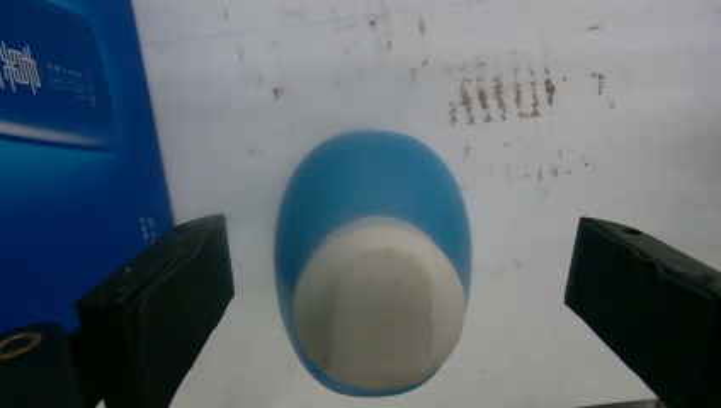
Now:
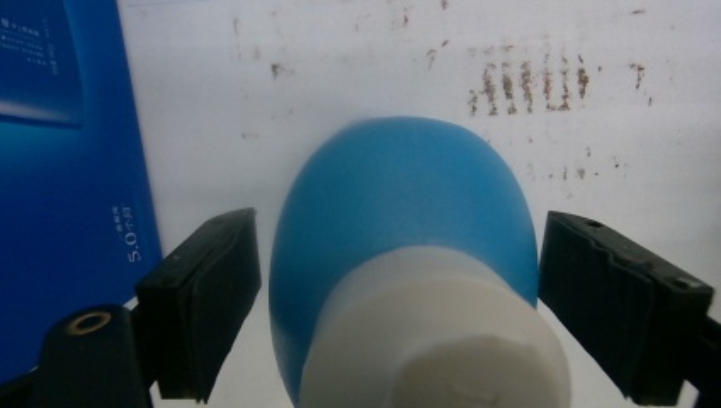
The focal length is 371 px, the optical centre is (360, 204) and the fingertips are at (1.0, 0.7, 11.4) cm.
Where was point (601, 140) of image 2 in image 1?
[570, 142]
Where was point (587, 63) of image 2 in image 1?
[553, 74]
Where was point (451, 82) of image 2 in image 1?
[432, 96]
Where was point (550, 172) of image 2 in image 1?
[526, 172]
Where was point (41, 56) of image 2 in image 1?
[83, 93]
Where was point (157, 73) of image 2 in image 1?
[174, 101]
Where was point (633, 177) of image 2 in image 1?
[603, 174]
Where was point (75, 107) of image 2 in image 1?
[109, 133]
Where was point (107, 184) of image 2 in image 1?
[134, 198]
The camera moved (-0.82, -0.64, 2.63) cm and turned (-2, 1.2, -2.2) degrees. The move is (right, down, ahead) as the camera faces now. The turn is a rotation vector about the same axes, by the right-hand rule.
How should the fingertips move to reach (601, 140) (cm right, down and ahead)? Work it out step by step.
Same point in image 1: (570, 142)
Lens distortion: small
Without the rotation = (570, 142) rotated by (2, -1.2, 2.2) degrees = (564, 137)
Disparity in x = 564 - 601 = -37 px
Pixels from centre = 564 - 360 = 204 px
Depth = (focal length * move right - pixels from centre * move ahead) / disparity = (371 * (-0.82) - 204 * 2.63) / (-37) = (-304.22 - 536.52) / (-37) = -840.74 / (-37) = 22.7 cm
Right of the camera ≈ 14.9 cm
Down from the camera ≈ -4.0 cm
Offset = (right, down, depth) - fingertips = (14.9, -4.0, 22.7) - (1.0, 0.7, 11.4) = (13.9, -4.7, 11.3) cm
Between the fingers? no
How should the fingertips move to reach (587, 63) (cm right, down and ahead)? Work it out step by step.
Same point in image 1: (553, 74)
Lens distortion: small
Without the rotation = (553, 74) rotated by (2, -1.2, 2.2) degrees = (551, 68)
Disparity in x = 551 - 587 = -36 px
Pixels from centre = 551 - 360 = 191 px
Depth = (focal length * move right - pixels from centre * move ahead) / disparity = (371 * (-0.82) - 191 * 2.63) / (-36) = (-304.22 - 502.33) / (-36) = -806.55 / (-36) = 22.4 cm
Right of the camera ≈ 13.9 cm
Down from the camera ≈ -8.6 cm
Offset = (right, down, depth) - fingertips = (13.9, -8.6, 22.4) - (1.0, 0.7, 11.4) = (12.9, -9.3, 11.0) cm
Between the fingers? no
